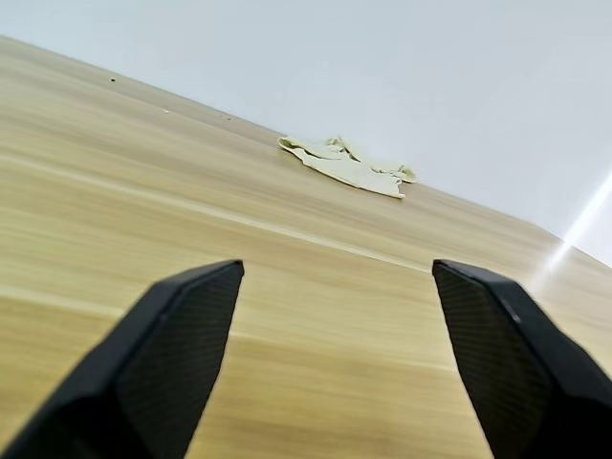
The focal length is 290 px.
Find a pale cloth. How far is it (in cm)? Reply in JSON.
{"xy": [344, 164], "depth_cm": 52.0}
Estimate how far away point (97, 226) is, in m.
0.174
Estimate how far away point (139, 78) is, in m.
0.493
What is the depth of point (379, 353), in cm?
16.1
